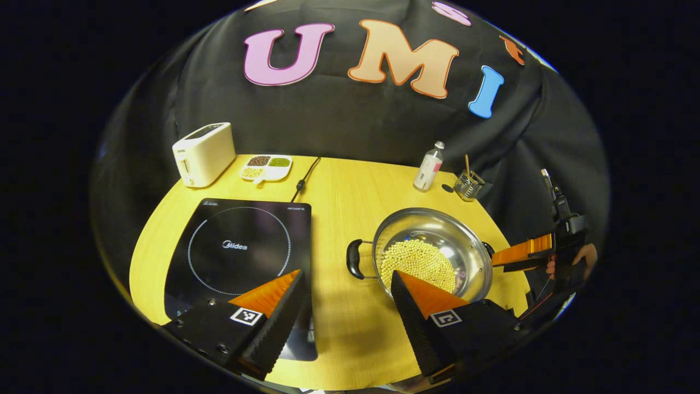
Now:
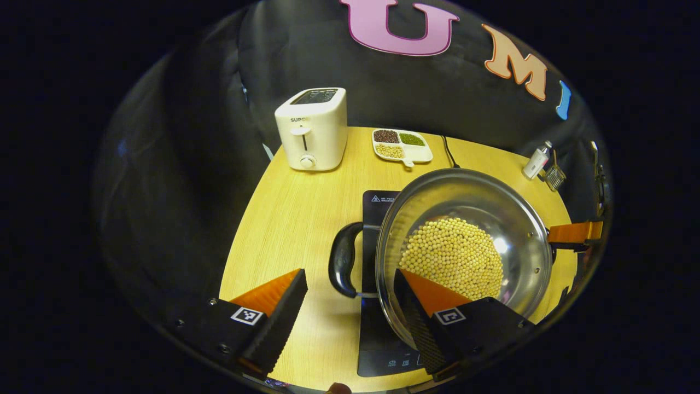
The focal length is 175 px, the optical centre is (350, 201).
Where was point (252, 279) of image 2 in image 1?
hidden
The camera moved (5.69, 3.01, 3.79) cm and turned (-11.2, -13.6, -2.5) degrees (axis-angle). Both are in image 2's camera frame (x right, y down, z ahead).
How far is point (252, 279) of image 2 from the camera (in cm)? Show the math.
Same point in image 1: hidden, so can't triangulate
Estimated depth: about 21.7 cm
